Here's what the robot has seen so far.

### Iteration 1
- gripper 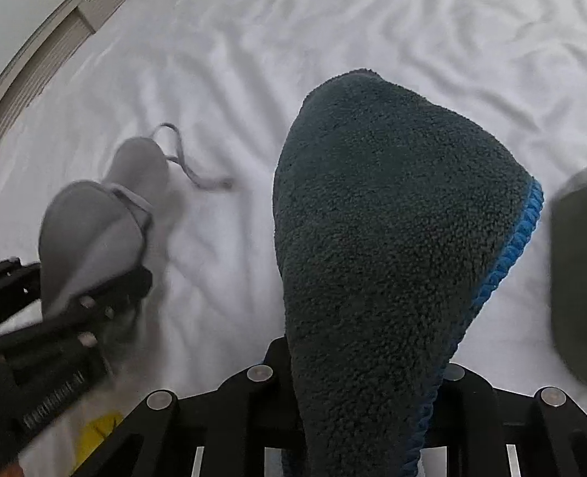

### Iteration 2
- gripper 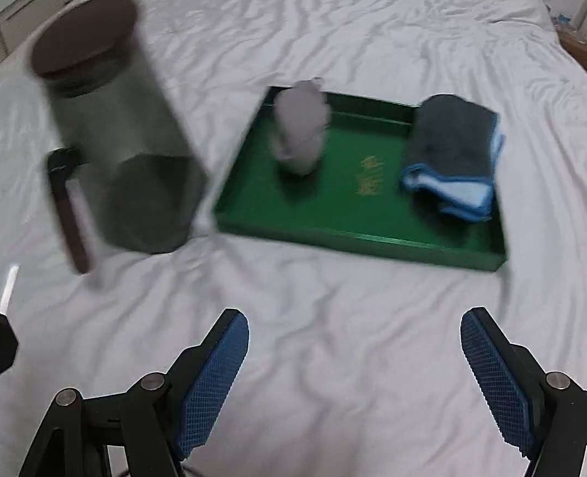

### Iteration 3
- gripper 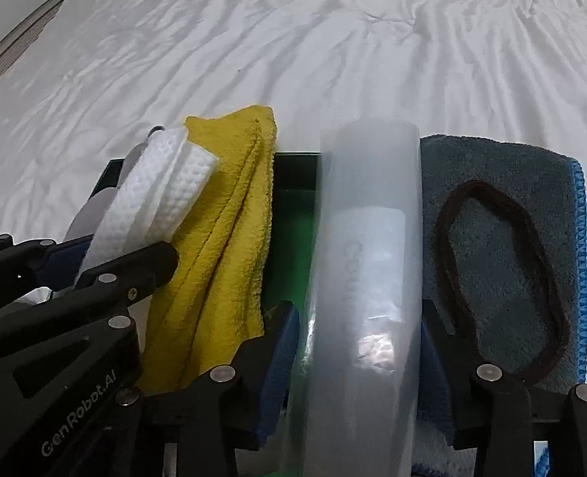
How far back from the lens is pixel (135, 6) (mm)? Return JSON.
{"result_mm": 458}
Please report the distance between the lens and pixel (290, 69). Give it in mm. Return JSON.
{"result_mm": 241}
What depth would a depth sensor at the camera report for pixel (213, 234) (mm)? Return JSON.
{"result_mm": 144}
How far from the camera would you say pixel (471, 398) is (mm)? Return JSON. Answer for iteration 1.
{"result_mm": 60}
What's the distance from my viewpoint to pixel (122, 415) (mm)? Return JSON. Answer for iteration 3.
{"result_mm": 63}
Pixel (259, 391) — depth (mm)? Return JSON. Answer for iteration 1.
{"result_mm": 73}
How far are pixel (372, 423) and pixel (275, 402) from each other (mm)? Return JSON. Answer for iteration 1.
{"result_mm": 23}
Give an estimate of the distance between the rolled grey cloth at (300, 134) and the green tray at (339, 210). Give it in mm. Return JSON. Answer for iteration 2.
{"result_mm": 83}
